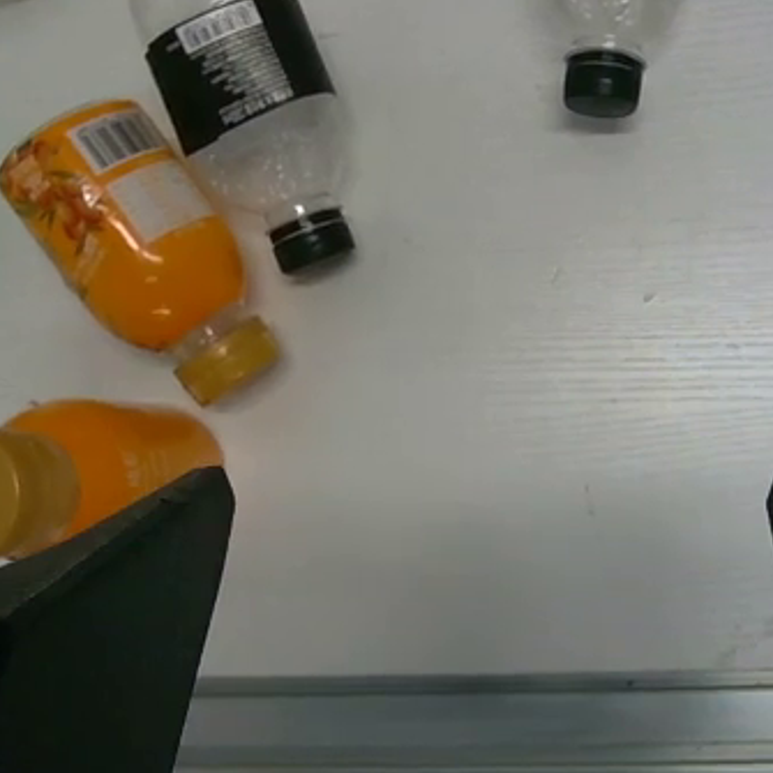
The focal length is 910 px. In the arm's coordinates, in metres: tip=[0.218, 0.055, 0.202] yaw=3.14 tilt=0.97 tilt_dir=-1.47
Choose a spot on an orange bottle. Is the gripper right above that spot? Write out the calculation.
Orange bottle: pixel (5, 490)
Where the gripper would land: (578, 466)
Gap right in the image ~ -0.163 m
Gap up in the image ~ -0.004 m
Image right, in the arm's axes = (cos(yaw), sin(yaw)) = (cos(3.14), sin(3.14)) = (-1.000, 0.002)
Image up, in the arm's axes = (-sin(yaw), cos(yaw)) = (-0.002, -1.000)
Move = gap right * image right + gap up * image up = -0.163 * (-1.000, 0.002) + (-0.004) * (-0.002, -1.000) = (0.163, 0.004) m
New position = tip + move = (0.218, 0.055) + (0.163, 0.004) = (0.381, 0.059) m
Distance to move = sqrt(0.163**2 + 0.004**2) = 0.163 m
Lined up (within 0.02 m)? 0.163 >= 0.02, so no
